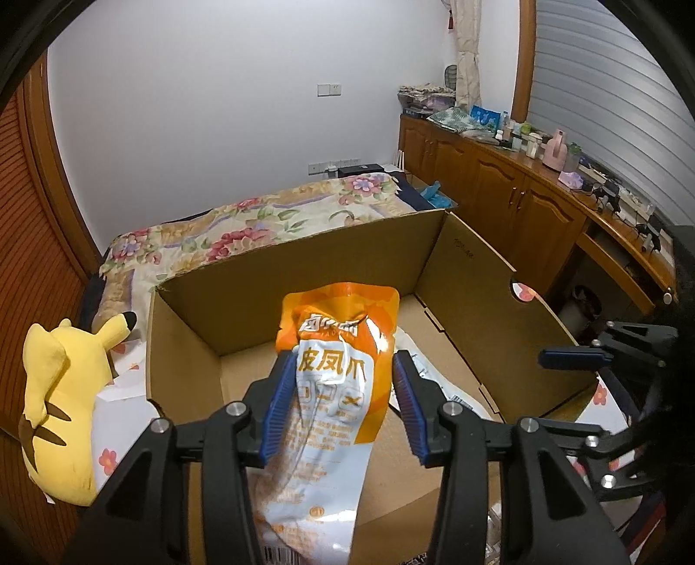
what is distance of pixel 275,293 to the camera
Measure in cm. about 25.4 centimeters
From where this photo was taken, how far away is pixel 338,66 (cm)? about 133.9 centimeters
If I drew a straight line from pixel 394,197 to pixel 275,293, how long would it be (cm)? about 102.7 centimeters
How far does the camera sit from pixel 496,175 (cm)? about 119.8 centimeters
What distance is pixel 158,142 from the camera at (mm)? about 1207 millimeters
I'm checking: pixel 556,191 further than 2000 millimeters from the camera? nope
